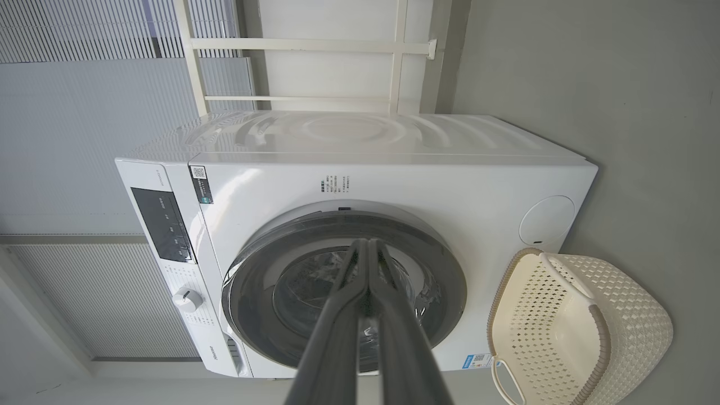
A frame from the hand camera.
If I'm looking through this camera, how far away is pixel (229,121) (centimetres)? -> 65.1 centimetres.
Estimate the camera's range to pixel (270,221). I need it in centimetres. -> Somewhere near 47.0 centimetres.
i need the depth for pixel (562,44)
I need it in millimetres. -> Looks like 536 millimetres.
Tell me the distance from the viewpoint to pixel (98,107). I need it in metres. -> Roughly 1.093 metres.
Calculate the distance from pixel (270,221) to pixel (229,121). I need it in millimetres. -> Straight line: 329 millimetres.
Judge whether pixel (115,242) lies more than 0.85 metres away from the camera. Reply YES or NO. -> YES
